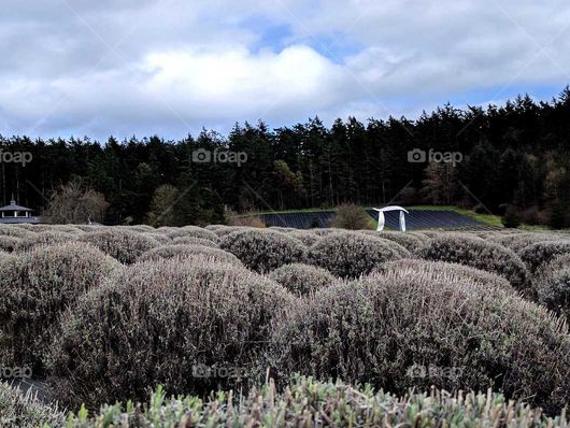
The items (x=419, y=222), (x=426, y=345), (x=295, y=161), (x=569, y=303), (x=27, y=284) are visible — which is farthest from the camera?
(x=295, y=161)

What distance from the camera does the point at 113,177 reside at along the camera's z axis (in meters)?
68.4

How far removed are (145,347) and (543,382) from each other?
3.07 m

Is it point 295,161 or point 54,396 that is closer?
point 54,396

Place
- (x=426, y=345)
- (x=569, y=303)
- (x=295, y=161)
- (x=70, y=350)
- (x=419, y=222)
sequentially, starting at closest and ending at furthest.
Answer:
1. (x=426, y=345)
2. (x=70, y=350)
3. (x=569, y=303)
4. (x=419, y=222)
5. (x=295, y=161)

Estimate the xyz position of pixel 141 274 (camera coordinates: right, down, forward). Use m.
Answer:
(-1.42, 0.60, 5.47)

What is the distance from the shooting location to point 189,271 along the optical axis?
18.2ft

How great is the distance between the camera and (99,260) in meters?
7.21

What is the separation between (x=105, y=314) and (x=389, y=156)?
232ft

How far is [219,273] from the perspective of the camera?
5656 millimetres

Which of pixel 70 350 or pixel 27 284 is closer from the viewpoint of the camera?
pixel 70 350

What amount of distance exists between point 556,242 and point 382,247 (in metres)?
4.52

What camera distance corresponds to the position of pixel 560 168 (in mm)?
55575

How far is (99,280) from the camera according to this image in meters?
6.74

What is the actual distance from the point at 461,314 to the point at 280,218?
2473 inches

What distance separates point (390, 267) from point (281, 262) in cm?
503

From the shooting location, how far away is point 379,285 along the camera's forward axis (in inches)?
186

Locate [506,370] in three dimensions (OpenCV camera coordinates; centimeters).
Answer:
(153, 111, 429)

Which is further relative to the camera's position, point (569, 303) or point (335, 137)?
point (335, 137)

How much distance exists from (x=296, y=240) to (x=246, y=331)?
24.9ft

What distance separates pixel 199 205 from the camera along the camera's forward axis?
62.5 m

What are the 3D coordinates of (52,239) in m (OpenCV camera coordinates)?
(-4.75, 0.52, 11.08)

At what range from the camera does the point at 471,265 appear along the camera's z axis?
1167 centimetres
